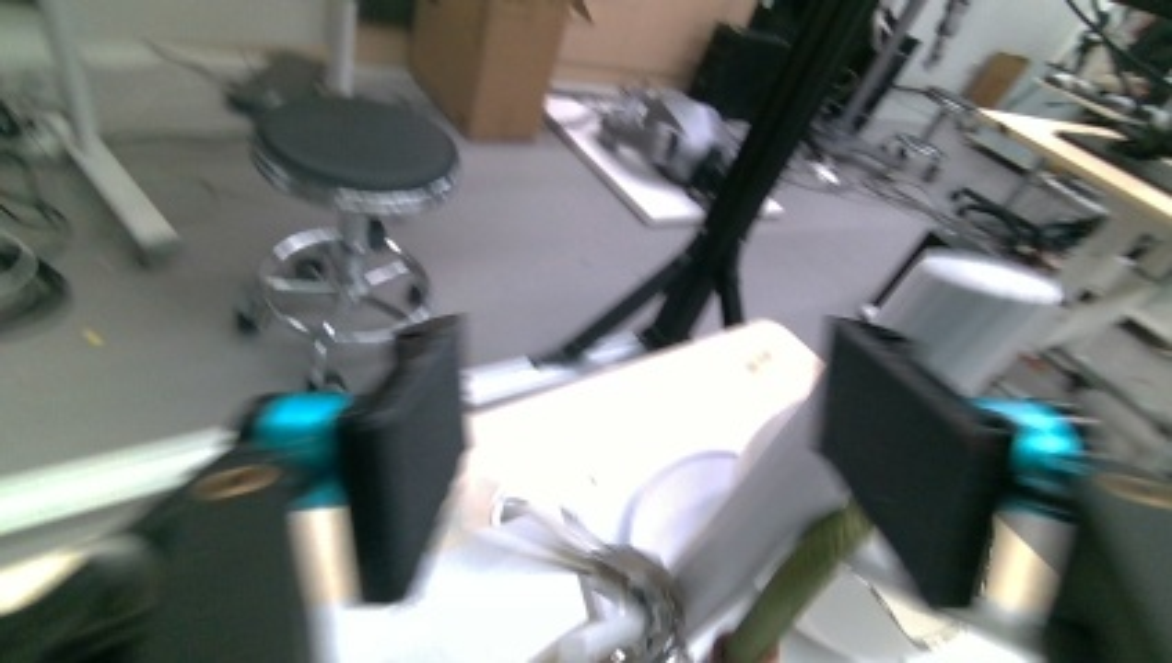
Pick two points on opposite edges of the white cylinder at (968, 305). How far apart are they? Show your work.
True span: about 2.2 cm
Edges: (916, 263), (1022, 348)
Span in pixels = sqrt((1022 - 916)^2 + (348 - 263)^2) = 136 px
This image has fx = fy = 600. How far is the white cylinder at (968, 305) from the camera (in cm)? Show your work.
Distance = focal length * true span / span in pixels = 600 * 2.2 / 136 = 9.7 cm
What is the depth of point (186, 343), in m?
1.089
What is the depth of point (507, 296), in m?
1.506
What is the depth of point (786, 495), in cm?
13.1
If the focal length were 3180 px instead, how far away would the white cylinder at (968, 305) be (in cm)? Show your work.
Distance = focal length * true span / span in pixels = 3180 * 2.2 / 136 = 51.4 cm
